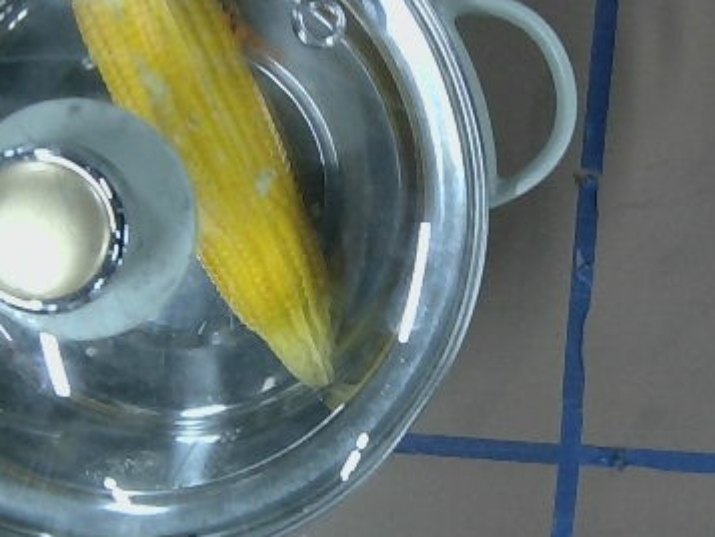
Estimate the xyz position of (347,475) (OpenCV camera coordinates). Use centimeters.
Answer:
(-0.3, 6.8, 30.9)

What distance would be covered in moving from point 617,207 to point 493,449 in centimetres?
12.7

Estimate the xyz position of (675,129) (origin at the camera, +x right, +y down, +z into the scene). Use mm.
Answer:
(143, -63, 414)

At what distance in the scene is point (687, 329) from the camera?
1.397 ft

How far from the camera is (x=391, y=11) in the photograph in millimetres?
291

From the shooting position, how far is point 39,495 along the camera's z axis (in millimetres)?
323

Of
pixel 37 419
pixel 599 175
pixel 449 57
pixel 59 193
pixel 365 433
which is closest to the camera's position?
pixel 59 193

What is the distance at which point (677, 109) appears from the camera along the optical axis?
412mm

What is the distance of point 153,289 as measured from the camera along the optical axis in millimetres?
267

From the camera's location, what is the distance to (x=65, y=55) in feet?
1.265

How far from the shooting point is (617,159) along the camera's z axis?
0.417m

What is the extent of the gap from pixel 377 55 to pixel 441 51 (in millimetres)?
27

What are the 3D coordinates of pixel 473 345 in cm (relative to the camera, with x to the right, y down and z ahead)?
(5.4, 3.6, 43.3)

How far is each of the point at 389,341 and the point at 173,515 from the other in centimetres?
9.3

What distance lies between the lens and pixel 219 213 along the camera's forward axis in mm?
338

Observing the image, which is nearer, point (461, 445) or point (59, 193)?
point (59, 193)

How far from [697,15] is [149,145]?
266 mm

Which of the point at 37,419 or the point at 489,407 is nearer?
the point at 37,419

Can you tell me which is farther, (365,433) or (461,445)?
(461,445)

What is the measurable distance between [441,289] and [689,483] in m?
0.205

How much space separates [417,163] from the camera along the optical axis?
1.037 feet

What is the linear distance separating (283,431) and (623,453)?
0.181 meters

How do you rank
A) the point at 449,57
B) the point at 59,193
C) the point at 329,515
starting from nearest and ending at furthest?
the point at 59,193 < the point at 449,57 < the point at 329,515
